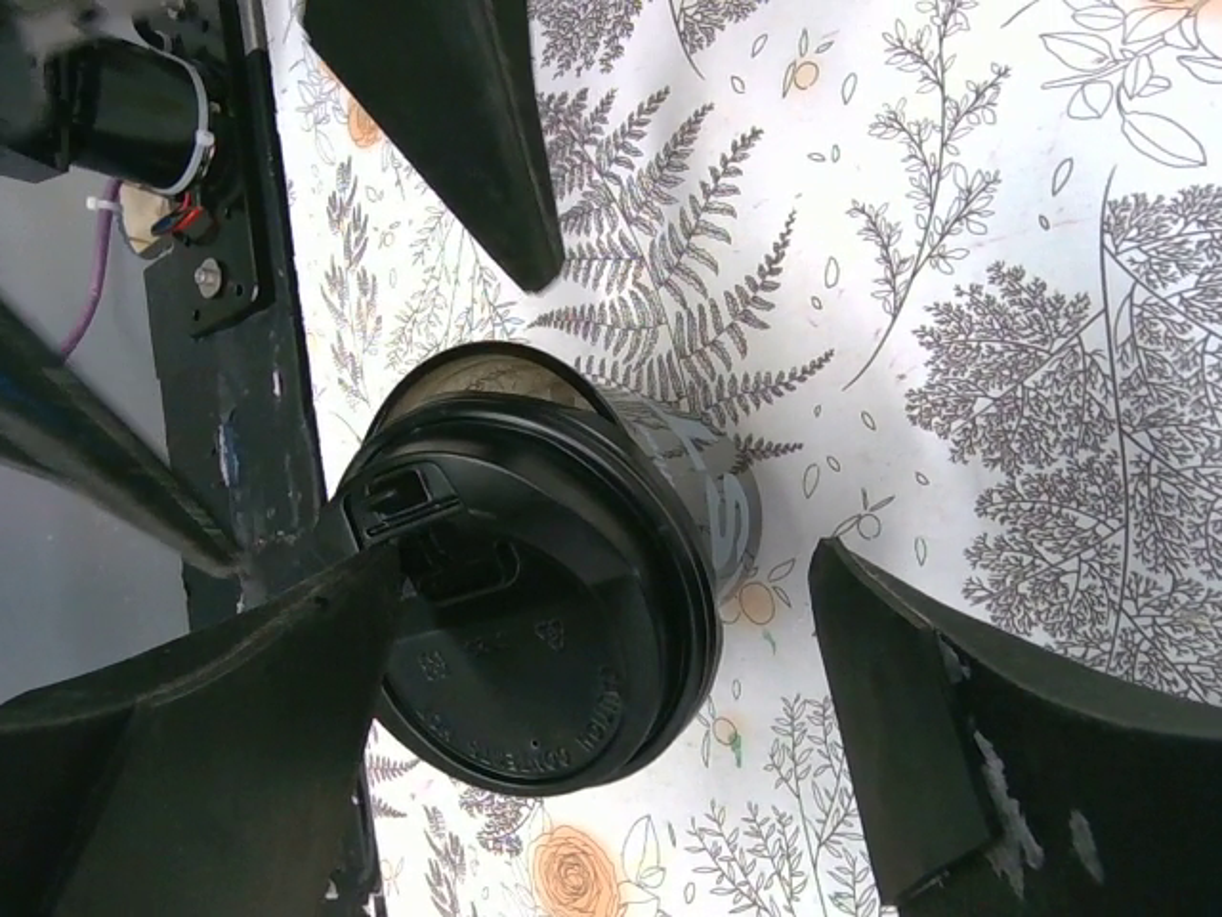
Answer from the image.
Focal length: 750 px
I need the width of the round black plastic lid. Around 5.8 cm.
The round black plastic lid — real length? Around 9.3 cm.
